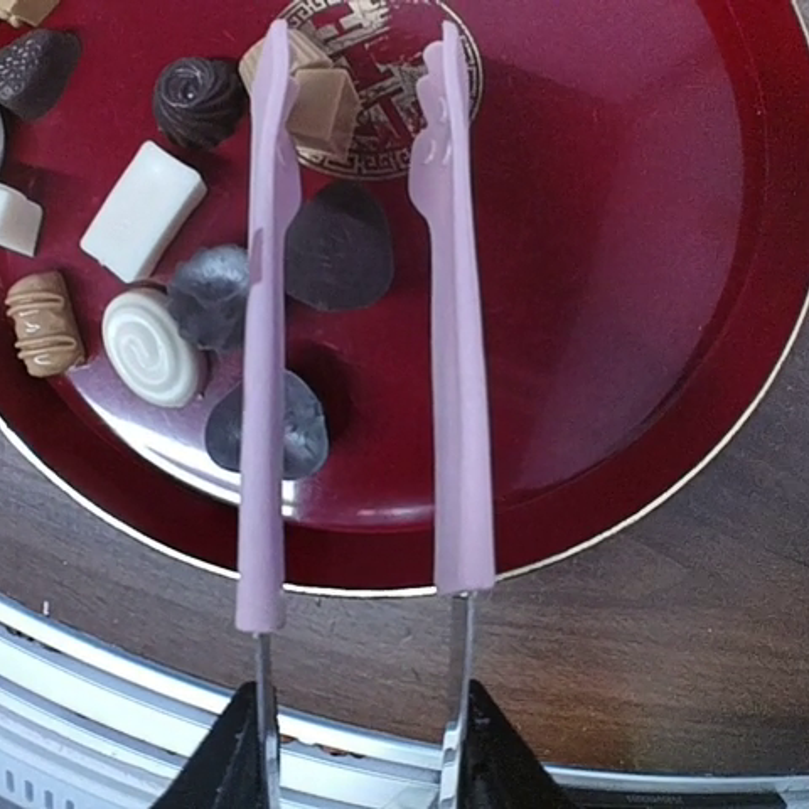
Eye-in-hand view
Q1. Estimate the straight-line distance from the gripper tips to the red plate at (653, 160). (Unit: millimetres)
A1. roughly 173mm

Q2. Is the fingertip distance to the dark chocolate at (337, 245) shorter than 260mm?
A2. yes

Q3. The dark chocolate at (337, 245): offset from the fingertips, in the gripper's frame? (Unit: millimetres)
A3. 6mm to the left, then 66mm up, then 83mm forward

